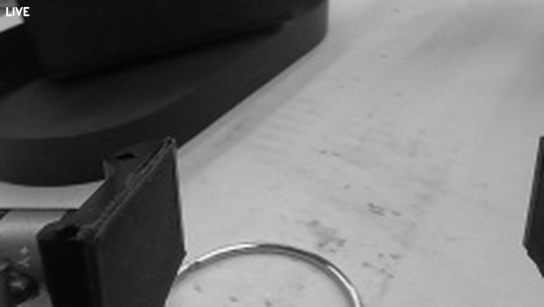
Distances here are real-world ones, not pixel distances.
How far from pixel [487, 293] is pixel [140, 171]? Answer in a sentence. The real-world distance between pixel [140, 171] and pixel [487, 293] is approximately 17.1 cm.
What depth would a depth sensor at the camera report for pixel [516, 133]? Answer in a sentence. Seen from the camera, pixel [516, 133] lies at a depth of 29.7 cm.
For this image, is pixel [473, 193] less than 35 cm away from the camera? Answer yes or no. yes
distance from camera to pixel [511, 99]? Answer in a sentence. The distance between the camera and pixel [511, 99] comes out to 32.7 cm.
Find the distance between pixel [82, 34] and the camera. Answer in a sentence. Pixel [82, 34] has a depth from the camera of 35.1 cm.
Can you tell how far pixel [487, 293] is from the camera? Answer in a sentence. The distance between the camera and pixel [487, 293] comes out to 20.7 cm.
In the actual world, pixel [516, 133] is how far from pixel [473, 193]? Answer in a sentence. The straight-line distance between pixel [516, 133] and pixel [473, 193] is 6.6 cm.
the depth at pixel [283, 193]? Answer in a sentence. Pixel [283, 193] has a depth from the camera of 26.2 cm.
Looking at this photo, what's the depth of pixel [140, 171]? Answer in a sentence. The camera sees pixel [140, 171] at a depth of 9.0 cm.
